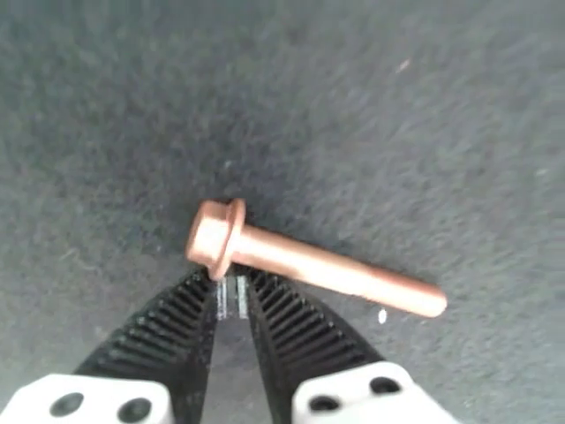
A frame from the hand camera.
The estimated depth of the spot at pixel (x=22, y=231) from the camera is 140 millimeters.
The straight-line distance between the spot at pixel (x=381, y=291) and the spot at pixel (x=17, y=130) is 126 millimeters.
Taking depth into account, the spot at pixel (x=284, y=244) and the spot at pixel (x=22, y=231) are 92 millimeters apart.
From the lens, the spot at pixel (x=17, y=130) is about 119 millimeters away.
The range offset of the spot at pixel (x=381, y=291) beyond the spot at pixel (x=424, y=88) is 29 millimeters.
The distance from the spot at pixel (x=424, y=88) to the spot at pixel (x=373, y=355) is 70 millimeters.
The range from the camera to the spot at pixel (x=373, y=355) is 88 millimeters.
